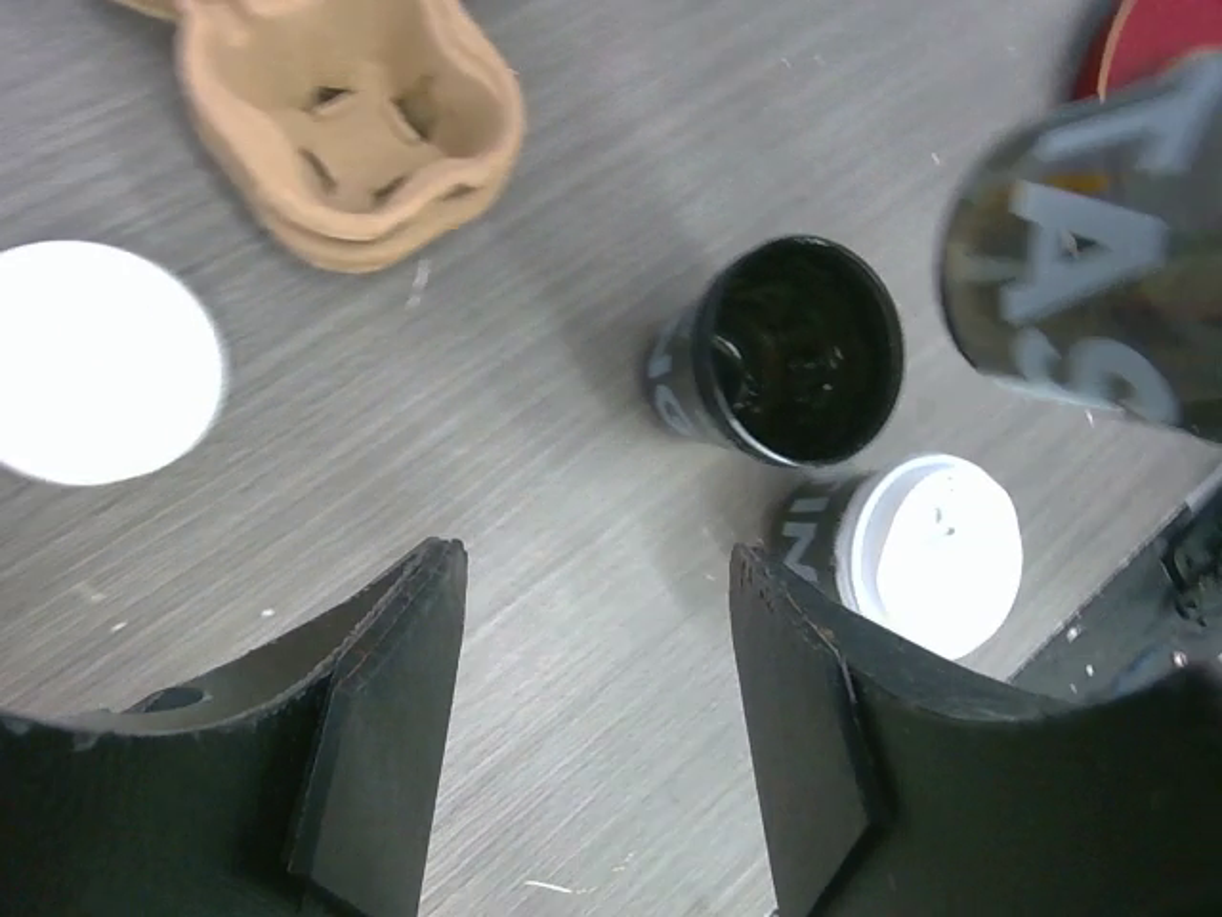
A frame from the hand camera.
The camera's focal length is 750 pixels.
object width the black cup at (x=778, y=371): 92 millimeters.
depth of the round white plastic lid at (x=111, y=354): 277 millimeters.
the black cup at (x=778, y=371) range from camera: 361 millimeters.
